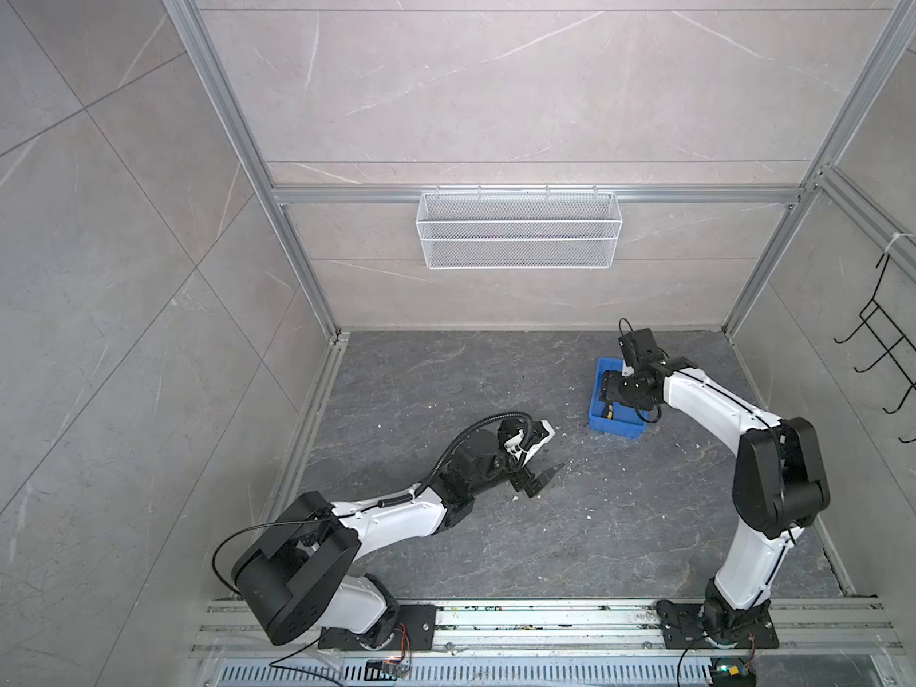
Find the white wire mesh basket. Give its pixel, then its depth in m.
(452, 237), 0.959 m
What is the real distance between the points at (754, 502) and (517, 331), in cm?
80.9
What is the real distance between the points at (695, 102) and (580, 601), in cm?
98.3
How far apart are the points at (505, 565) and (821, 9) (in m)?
1.143
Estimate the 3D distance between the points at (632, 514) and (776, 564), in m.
0.333
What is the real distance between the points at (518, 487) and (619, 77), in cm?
78.1
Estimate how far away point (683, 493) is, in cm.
91.9
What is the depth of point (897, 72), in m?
0.746
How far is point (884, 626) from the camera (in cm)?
77.0
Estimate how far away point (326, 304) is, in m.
1.182
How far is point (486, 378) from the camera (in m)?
1.119
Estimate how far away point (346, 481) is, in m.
0.936
